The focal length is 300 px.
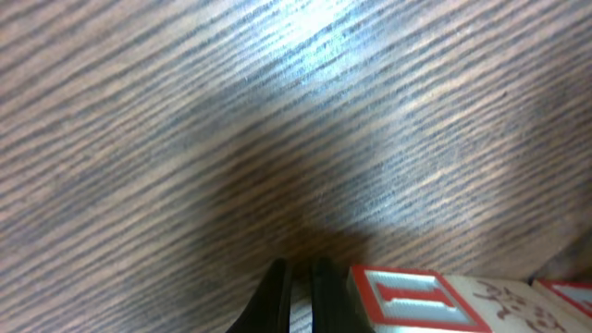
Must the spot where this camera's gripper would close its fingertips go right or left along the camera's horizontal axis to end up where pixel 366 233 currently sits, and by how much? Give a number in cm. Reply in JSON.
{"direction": "right", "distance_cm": 2.3}

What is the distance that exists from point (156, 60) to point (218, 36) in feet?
0.064

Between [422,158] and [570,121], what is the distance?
46mm

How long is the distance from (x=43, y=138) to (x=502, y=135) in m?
0.139

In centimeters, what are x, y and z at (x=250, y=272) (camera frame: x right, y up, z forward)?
(-1.5, -3.4, 9.7)

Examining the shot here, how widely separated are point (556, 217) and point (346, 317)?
0.266ft

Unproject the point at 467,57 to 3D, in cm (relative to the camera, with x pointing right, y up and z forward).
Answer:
(5.0, 3.2, 8.7)

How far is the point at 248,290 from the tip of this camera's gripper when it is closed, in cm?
1.7

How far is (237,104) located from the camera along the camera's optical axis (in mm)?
89

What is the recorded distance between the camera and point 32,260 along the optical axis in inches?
3.80

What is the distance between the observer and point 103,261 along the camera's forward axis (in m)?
0.096

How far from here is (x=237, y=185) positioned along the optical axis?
3.64 inches

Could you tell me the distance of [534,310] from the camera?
8.1cm

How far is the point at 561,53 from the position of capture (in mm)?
87

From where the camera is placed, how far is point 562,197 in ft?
0.305

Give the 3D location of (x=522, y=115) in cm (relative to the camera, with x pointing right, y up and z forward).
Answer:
(6.7, 1.6, 8.9)

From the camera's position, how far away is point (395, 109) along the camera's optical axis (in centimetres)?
8.9

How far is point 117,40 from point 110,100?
0.017 metres

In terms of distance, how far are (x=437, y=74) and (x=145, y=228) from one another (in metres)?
0.101

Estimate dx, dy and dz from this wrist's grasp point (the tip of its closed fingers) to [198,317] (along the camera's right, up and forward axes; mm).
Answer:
(-32, -16, 4)

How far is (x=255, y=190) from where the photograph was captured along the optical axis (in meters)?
0.093
